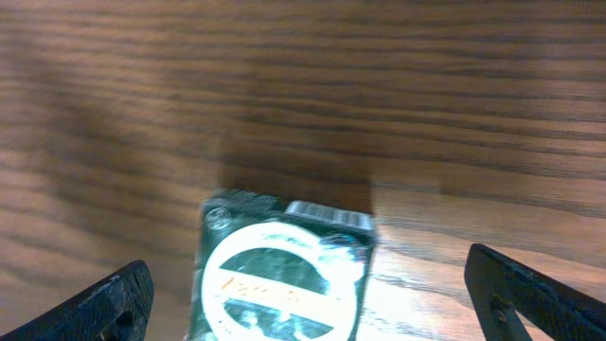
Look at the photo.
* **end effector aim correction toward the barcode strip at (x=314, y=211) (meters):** 0.01 to the right, 0.01 up
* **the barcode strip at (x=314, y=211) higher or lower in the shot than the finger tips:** higher
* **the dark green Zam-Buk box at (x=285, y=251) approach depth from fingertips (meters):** 0.01
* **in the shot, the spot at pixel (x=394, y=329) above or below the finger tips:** below
